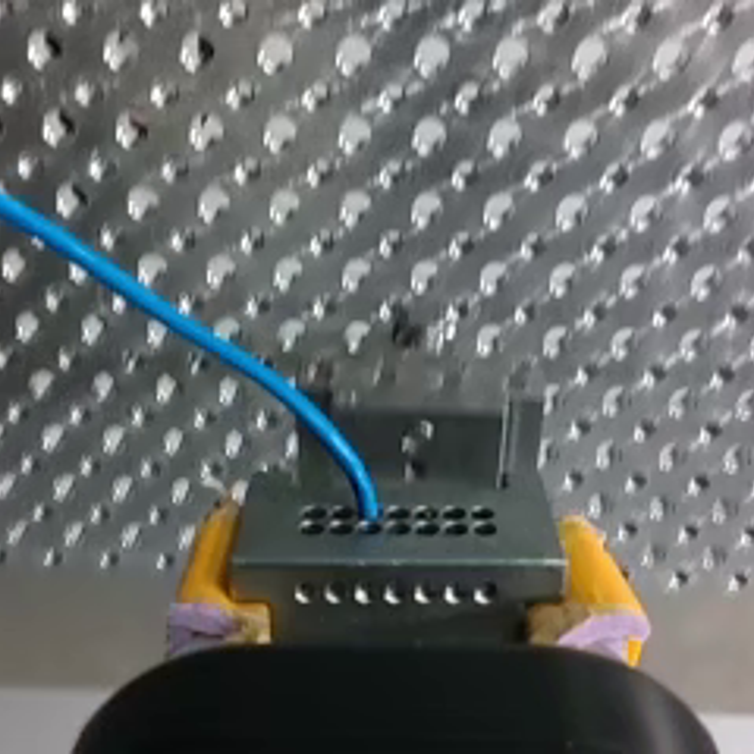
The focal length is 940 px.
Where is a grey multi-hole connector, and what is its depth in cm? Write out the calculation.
Pixel: (431, 573)
Edges: (240, 521), (554, 521)
Size in pixels = 554 − 240 = 314 px
Real size ≈ 4.1 cm
Distance from the camera = focal length × real size / size in pixels = 940 × 4.1 / 314 = 12.3 cm
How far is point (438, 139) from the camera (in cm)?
24.7
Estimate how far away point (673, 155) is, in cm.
24.6
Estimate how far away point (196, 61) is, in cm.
24.0
